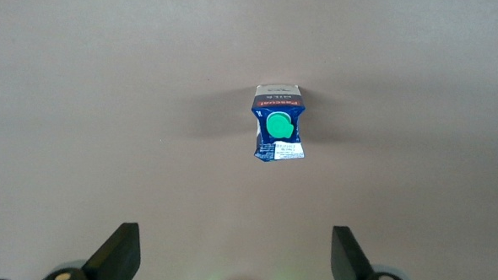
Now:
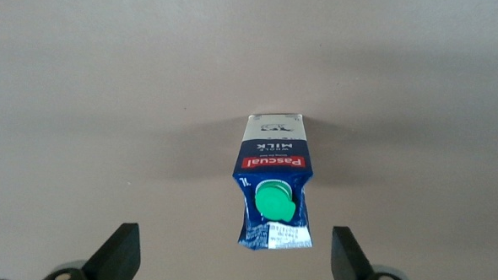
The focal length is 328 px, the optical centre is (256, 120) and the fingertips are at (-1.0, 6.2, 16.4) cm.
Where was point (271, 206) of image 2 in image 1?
[277, 128]
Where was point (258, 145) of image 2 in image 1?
[267, 96]
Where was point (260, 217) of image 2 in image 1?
[269, 137]
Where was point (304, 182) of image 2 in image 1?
[299, 114]
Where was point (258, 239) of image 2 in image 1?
[268, 153]
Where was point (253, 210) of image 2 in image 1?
[265, 133]
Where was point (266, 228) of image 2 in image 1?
[273, 147]
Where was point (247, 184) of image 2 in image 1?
[261, 115]
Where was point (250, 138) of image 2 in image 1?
[260, 94]
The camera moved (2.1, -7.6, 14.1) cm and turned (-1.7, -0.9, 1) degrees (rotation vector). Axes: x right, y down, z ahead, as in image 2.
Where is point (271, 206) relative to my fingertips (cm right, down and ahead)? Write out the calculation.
Match in image 1: (277, 128)
Lens distortion: small
With the camera's turn undone = (277, 128) rotated by (1.7, 0.9, -1) degrees = (282, 118)
Shift in y = 118 − 206 = -88 px
Pixels from centre = 118 − 120 = -2 px
Depth = (focal length × move down − pixels from centre × move ahead) / shift = (328 × (-7.6) − (-2) × 14.1) / (-88) = (-2492.8 − (-28.2)) / (-88) = -2464.6 / (-88) = 28.0 cm
Right of the camera = (x − centre x) × depth / focal length = (271 − 256) × 28.0 / 328 = 1.3 cm
Down from the camera = (y − centre y) × depth / focal length = (206 − 120) × 28.0 / 328 = 7.3 cm
From the fingertips = (right, down, depth) − fingertips = (1.3, 7.3, 28.0) − (-1.0, 6.2, 16.4) = (2.3, 1.1, 11.6) cm
Between the fingers? no
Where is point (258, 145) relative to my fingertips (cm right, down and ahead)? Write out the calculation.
Match in image 1: (267, 96)
Lens distortion: small
With the camera's turn undone = (267, 96) rotated by (1.7, 0.9, -1) degrees = (272, 86)
Shift in y = 86 − 145 = -59 px
Pixels from centre = 86 − 120 = -34 px
Depth = (focal length × move down − pixels from centre × move ahead) / shift = (328 × (-7.6) − (-34) × 14.1) / (-59) = (-2492.8 − (-479.4)) / (-59) = -2013.4 / (-59) = 34.1 cm
Right of the camera = (x − centre x) × depth / focal length = (258 − 256) × 34.1 / 328 = 0.2 cm
Down from the camera = (y − centre y) × depth / focal length = (145 − 120) × 34.1 / 328 = 2.6 cm
From the fingertips = (right, down, depth) − fingertips = (0.2, 2.6, 34.1) − (-1.0, 6.2, 16.4) = (1.2, -3.6, 17.7) cm
Between the fingers? no
